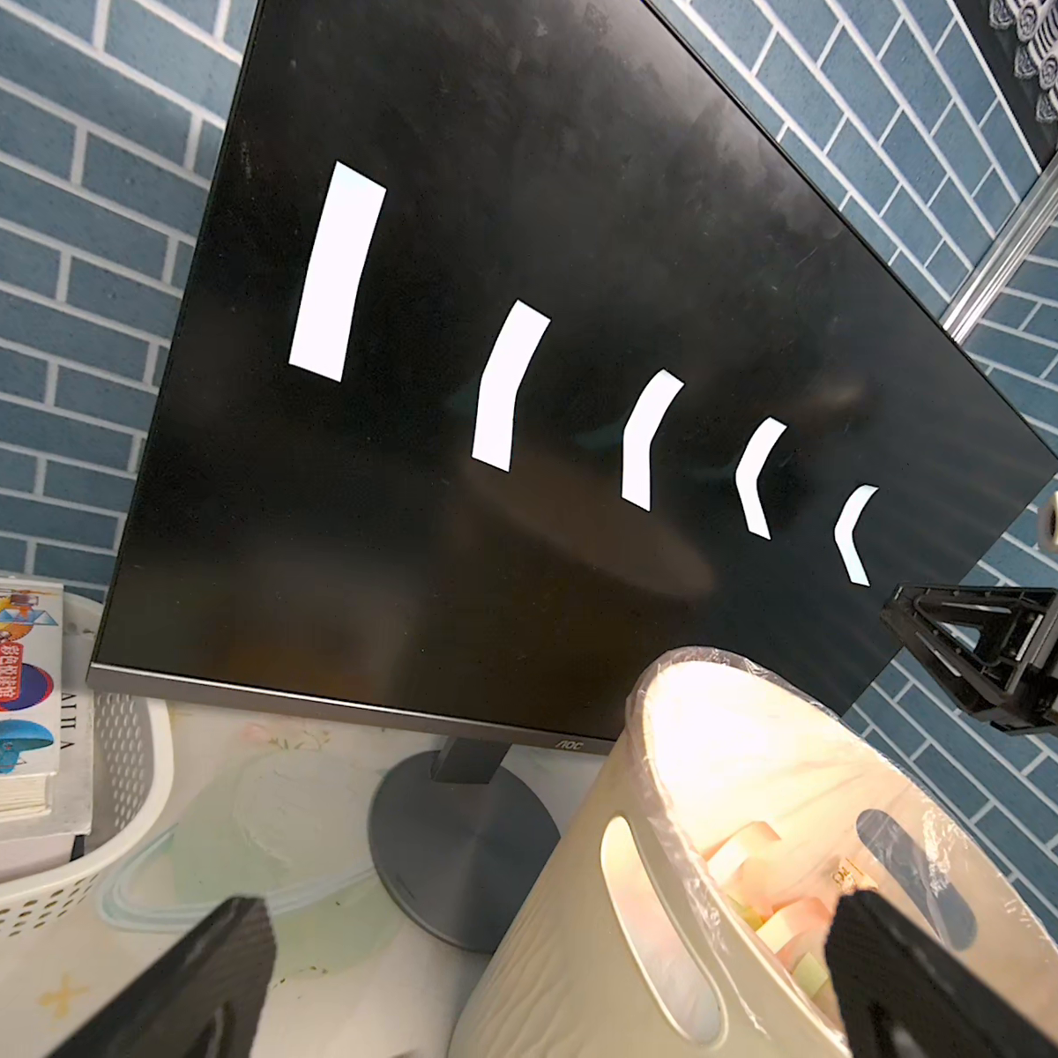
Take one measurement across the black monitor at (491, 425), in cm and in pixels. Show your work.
Actual size ~ 38.6 cm
Opposite edges: (243, 705), (759, 125)
Size in pixels = sqrt((759 - 243)**2 + (705 - 125)**2) = 776 px
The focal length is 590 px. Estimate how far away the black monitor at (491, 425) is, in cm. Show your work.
Depth = focal length * actual size / size in pixels = 590 * 38.6 / 776 = 29.3 cm
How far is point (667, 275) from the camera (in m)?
0.29
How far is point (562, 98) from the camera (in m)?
0.23
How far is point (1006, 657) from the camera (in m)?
0.32
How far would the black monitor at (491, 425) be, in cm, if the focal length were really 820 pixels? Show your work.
Depth = focal length * actual size / size in pixels = 820 * 38.6 / 776 = 40.8 cm
